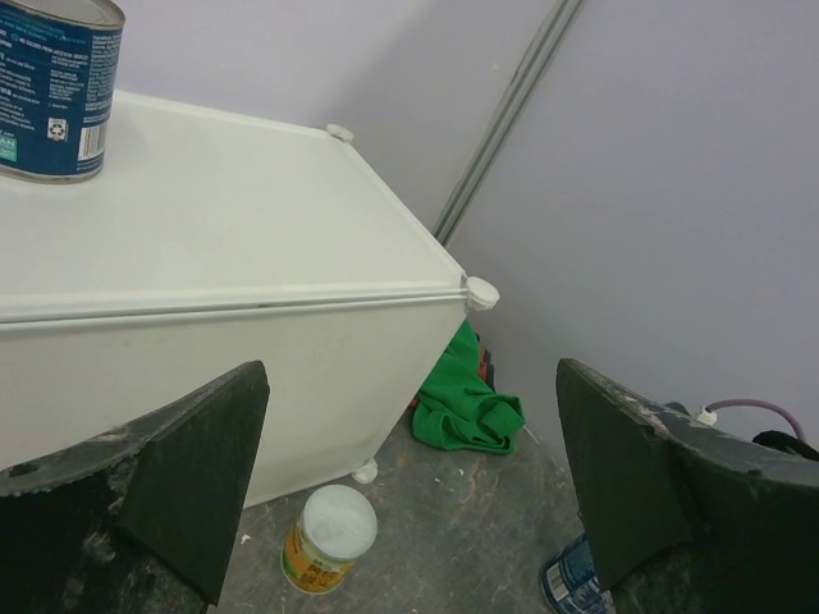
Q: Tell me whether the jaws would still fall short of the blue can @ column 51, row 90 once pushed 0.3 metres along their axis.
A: nope
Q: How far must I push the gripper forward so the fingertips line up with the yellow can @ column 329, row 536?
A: 0.052 metres
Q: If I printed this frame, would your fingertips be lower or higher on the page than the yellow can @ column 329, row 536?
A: higher
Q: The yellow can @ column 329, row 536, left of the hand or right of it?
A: left
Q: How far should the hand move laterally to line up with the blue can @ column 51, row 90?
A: 0.217 metres left
